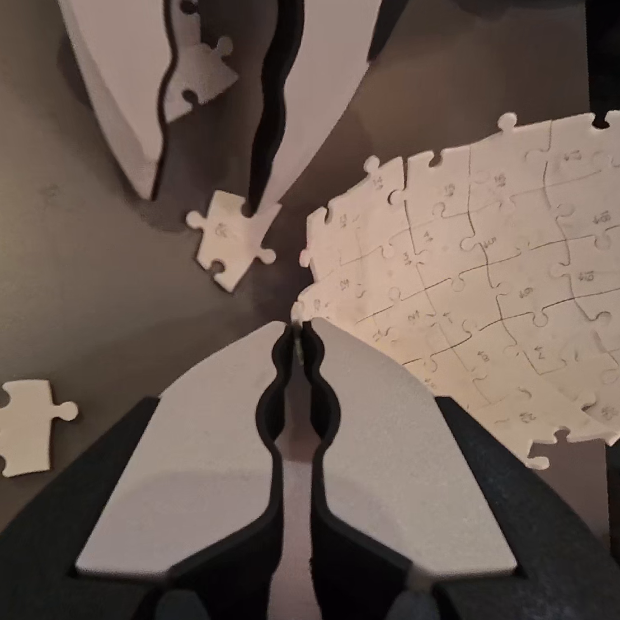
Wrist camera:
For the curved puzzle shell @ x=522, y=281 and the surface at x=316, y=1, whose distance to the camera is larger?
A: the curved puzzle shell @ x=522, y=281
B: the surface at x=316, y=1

A

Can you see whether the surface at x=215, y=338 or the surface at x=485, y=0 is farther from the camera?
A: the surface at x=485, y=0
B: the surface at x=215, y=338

A

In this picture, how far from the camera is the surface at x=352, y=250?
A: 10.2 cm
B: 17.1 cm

B

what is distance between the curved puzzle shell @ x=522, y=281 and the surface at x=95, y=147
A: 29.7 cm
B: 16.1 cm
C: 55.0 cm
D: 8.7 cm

B

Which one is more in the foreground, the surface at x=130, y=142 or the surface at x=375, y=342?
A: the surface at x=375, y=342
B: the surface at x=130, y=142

B

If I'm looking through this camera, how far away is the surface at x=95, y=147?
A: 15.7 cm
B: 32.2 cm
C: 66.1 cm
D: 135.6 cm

A

